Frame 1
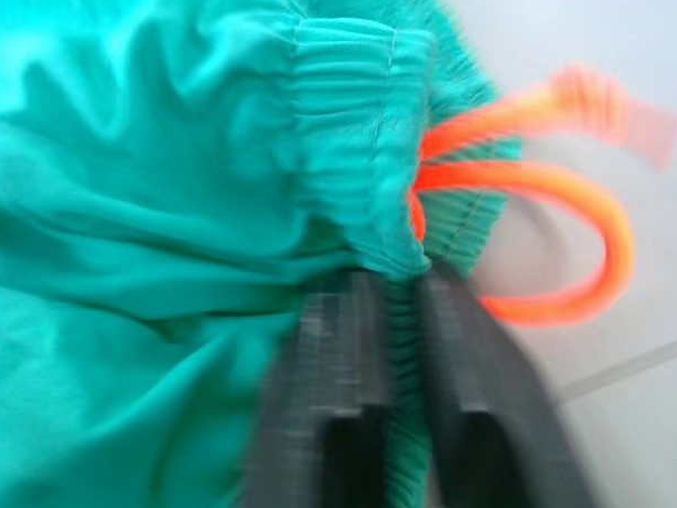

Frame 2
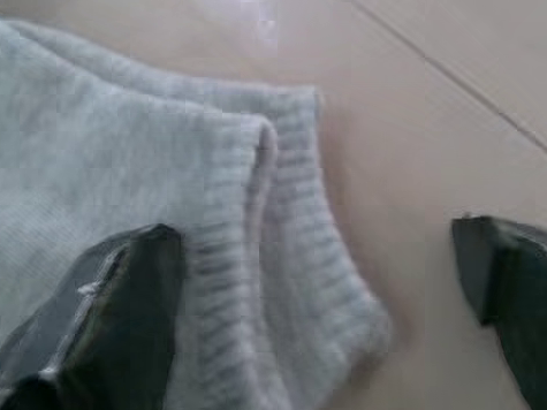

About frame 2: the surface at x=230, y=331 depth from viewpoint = 9 cm
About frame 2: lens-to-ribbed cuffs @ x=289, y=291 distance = 10 cm
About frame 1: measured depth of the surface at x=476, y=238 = 9 cm
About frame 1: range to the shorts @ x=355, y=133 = 7 cm
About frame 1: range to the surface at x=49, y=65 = 8 cm
